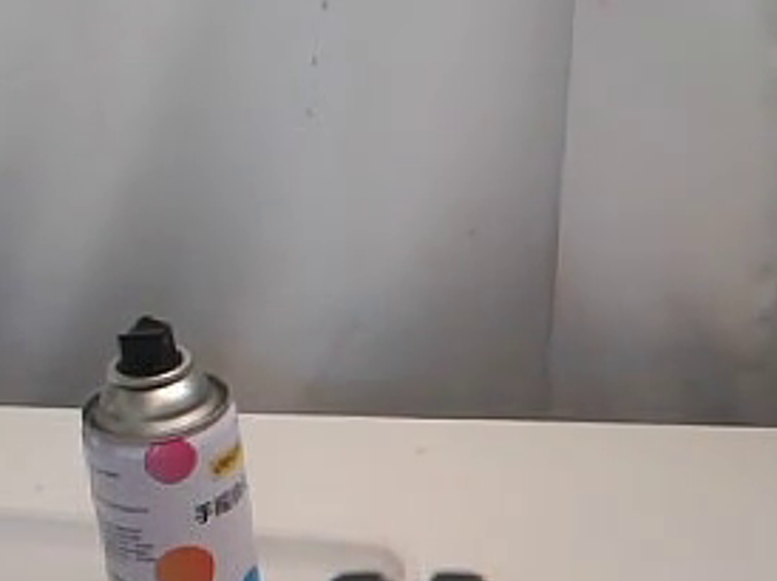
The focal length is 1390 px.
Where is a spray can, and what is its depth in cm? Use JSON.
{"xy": [160, 426], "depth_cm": 51.4}
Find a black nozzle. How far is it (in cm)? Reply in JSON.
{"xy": [148, 347], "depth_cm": 52.3}
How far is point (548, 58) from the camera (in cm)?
80.5
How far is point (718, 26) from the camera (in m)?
0.748
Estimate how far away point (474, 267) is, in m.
0.872
